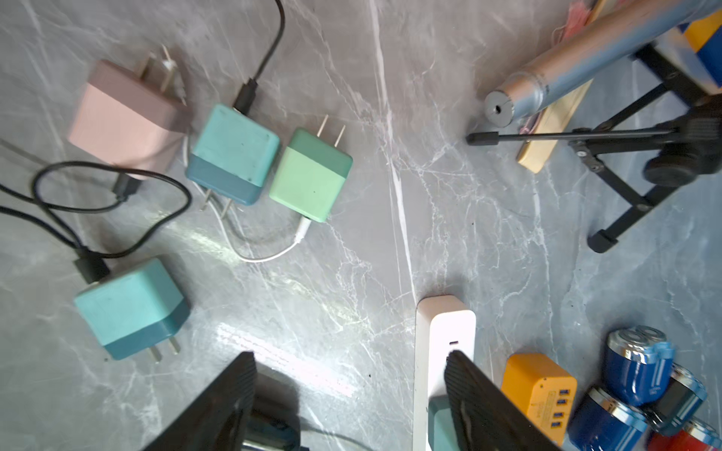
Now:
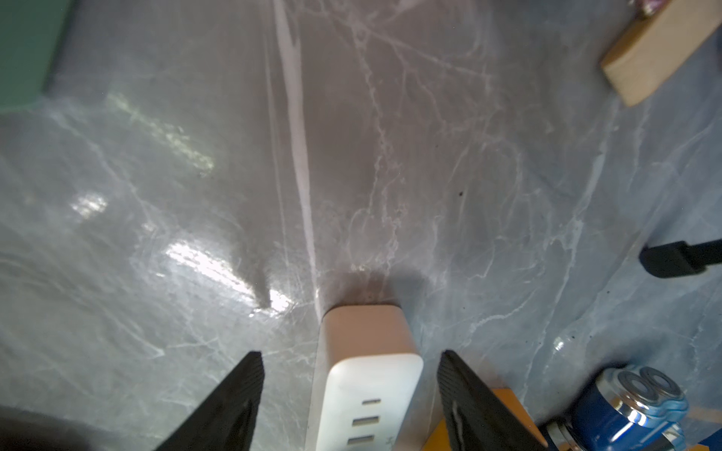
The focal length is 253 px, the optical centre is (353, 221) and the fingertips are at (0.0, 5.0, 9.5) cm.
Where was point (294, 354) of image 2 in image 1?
[404, 327]
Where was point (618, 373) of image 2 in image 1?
[619, 332]
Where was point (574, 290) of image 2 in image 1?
[556, 270]
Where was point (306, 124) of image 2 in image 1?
[404, 206]
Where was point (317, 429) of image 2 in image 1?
[427, 364]
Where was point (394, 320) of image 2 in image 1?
[454, 300]
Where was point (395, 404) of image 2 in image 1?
[466, 344]
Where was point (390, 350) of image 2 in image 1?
[457, 305]
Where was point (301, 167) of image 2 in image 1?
[403, 223]
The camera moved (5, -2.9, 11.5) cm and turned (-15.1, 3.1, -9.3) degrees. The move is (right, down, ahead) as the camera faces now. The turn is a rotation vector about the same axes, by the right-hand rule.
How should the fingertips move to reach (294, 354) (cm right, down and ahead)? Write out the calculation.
Same point in image 1: (404, 327)
Lens distortion: small
Without the rotation = (404, 327) rotated by (15.1, -3.1, 9.3) degrees = (376, 260)
Disparity in y = 260 − 354 = -94 px
Pixels from centre = 260 − 221 = 39 px
Depth = (focal length × move down − pixels from centre × move ahead) / disparity = (253 × (-2.9) − 39 × 11.5) / (-94) = (-733.7 − 448.5) / (-94) = -1182.2 / (-94) = 12.6 cm
Right of the camera ≈ -2.9 cm
Down from the camera ≈ 6.2 cm
From the fingertips = (right, down, depth) − fingertips = (-2.9, 6.2, 12.6) − (0.0, 5.0, 9.5) = (-2.9, 1.2, 3.1) cm
Would the fingertips close on that exact spot? no
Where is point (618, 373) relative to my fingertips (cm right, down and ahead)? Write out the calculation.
Same point in image 1: (619, 332)
Lens distortion: small
Without the rotation = (619, 332) rotated by (15.1, -3.1, 9.3) degrees = (557, 290)
Disparity in y = 290 − 373 = -83 px
Pixels from centre = 290 − 221 = 69 px
Depth = (focal length × move down − pixels from centre × move ahead) / disparity = (253 × (-2.9) − 69 × 11.5) / (-83) = (-733.7 − 793.5) / (-83) = -1527.2 / (-83) = 18.4 cm
Right of the camera ≈ 19.4 cm
Down from the camera ≈ 10.4 cm
From the fingertips = (right, down, depth) − fingertips = (19.4, 10.4, 18.4) − (0.0, 5.0, 9.5) = (19.4, 5.4, 8.9) cm
Would the fingertips close on that exact spot? no
